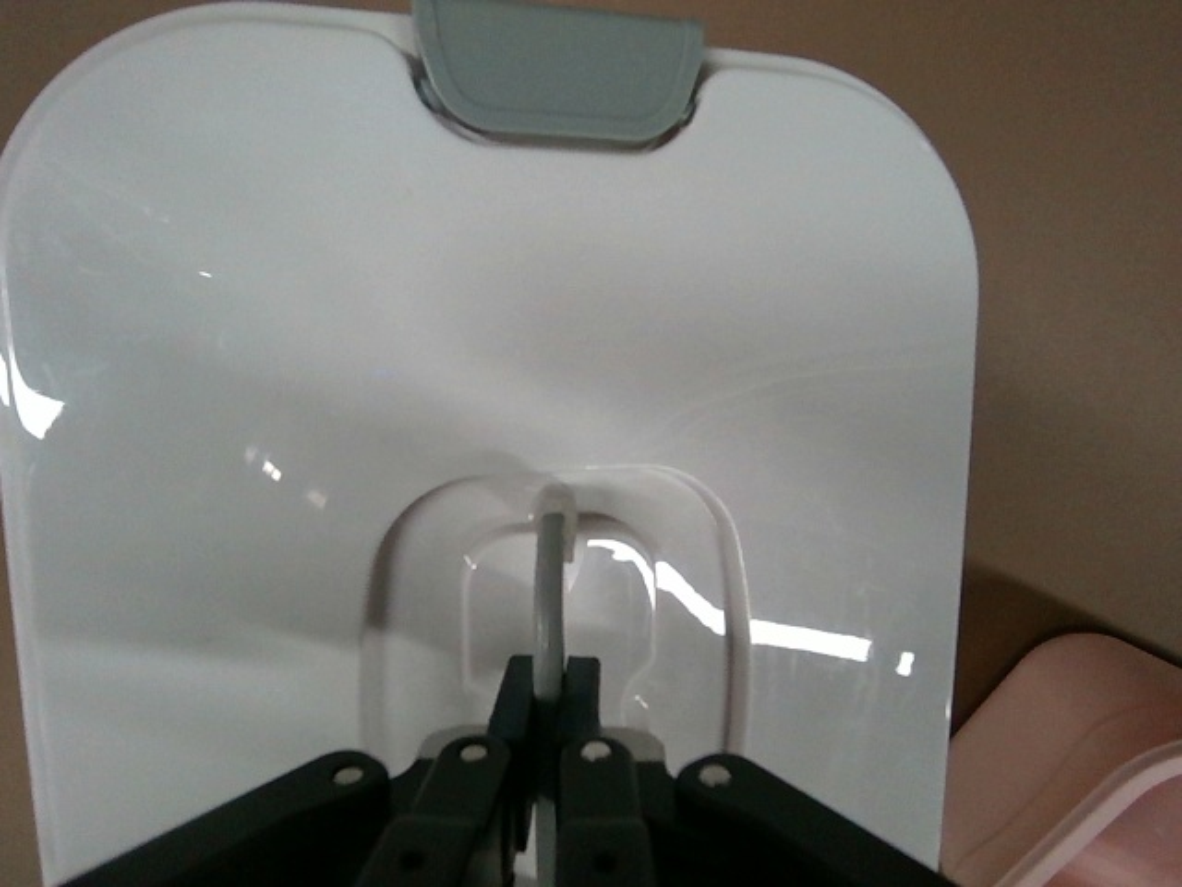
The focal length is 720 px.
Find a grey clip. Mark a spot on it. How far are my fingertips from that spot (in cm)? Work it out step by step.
Where the fingertips would meet: at (551, 722), depth ≈ 16.4 cm
Grey clip: at (514, 69), depth ≈ 14.5 cm
Ahead = object depth − fingertip depth = 14.5 − 16.4 = -1.9 cm
Right of the fingertips ≈ -0.7 cm
Down from the fingertips ≈ -14.0 cm
Distance = √(ahead² + right² + down²) = √((-1.9)² + (-0.7)² + (-14.0)²) = 14.1 cm
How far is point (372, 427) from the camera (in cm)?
16.0
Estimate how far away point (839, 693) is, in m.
0.181
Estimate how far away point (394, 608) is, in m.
0.169
